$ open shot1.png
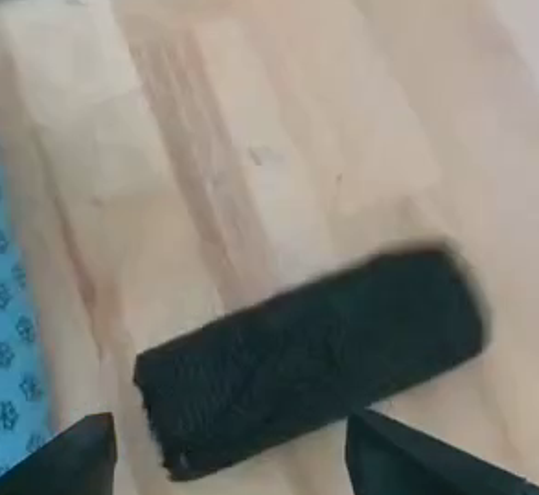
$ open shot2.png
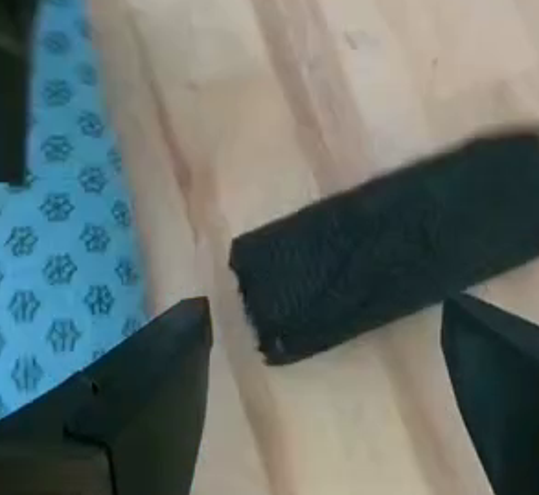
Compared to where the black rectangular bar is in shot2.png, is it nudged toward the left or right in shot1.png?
left

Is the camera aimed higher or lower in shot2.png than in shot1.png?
lower

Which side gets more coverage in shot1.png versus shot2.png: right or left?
right

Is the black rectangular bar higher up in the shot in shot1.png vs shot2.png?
no

